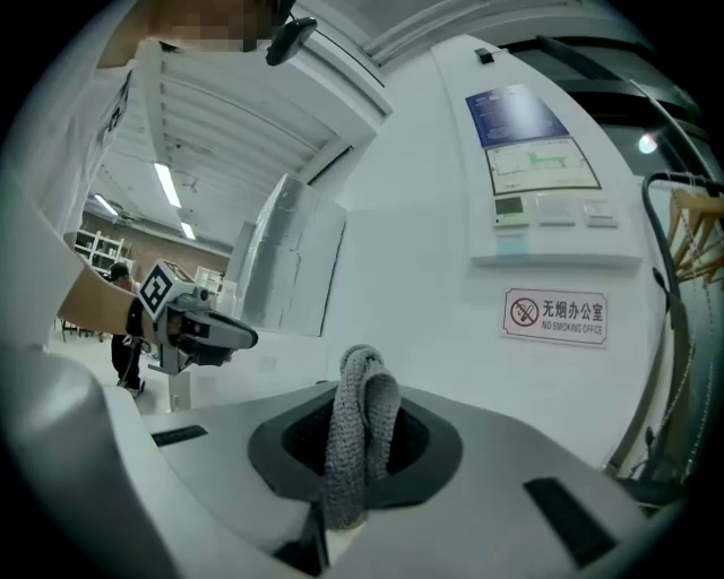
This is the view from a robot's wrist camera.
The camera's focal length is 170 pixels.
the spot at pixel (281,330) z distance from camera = 65 cm
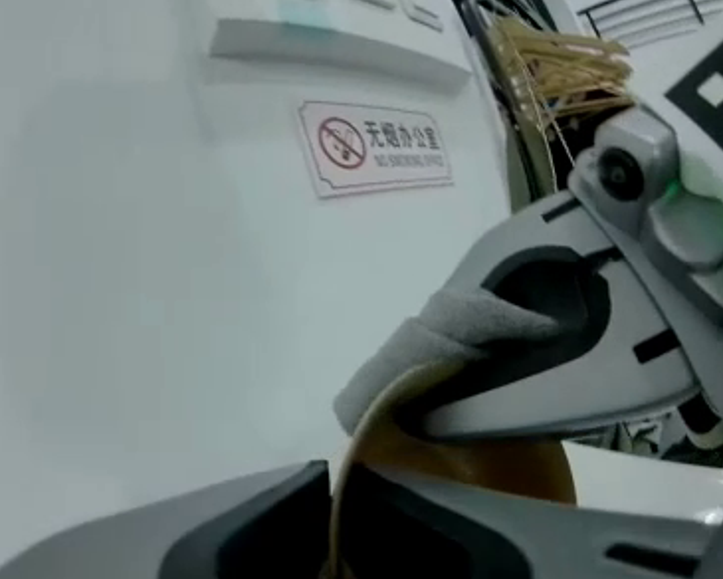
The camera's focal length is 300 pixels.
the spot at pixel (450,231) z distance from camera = 44 cm
